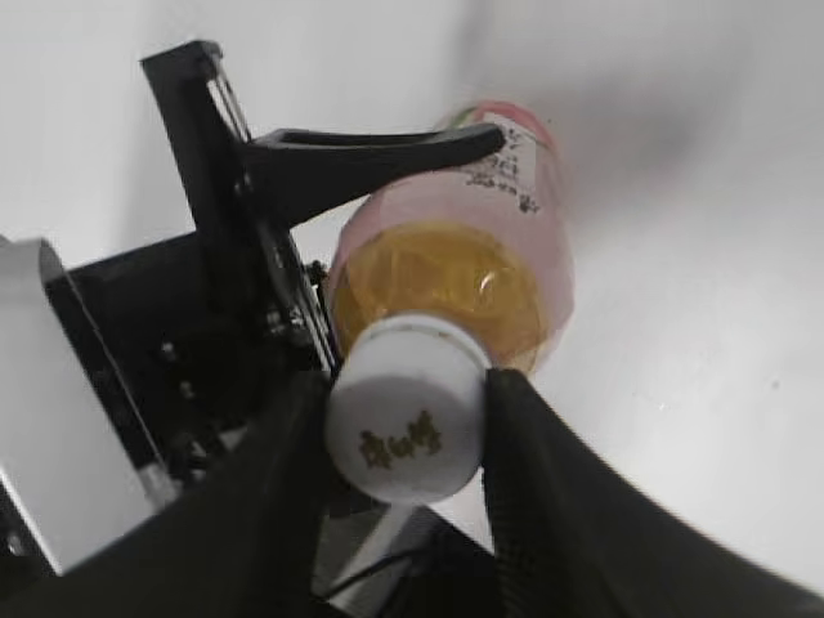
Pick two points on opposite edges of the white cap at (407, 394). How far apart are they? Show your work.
True span ≈ 3.6 cm
Opposite edges: (397, 502), (416, 314)
Apparent span = √((416 - 397)² + (502 - 314)²) = 189 px
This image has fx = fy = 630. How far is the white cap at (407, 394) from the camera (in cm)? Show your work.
Distance from the camera = focal length × true span / apparent span = 630 × 3.6 / 189 = 12.0 cm
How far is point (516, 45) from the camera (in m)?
0.31
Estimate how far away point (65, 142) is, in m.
0.54
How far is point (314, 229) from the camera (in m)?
0.40
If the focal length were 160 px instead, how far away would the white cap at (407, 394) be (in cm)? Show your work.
Distance from the camera = focal length × true span / apparent span = 160 × 3.6 / 189 = 3.0 cm
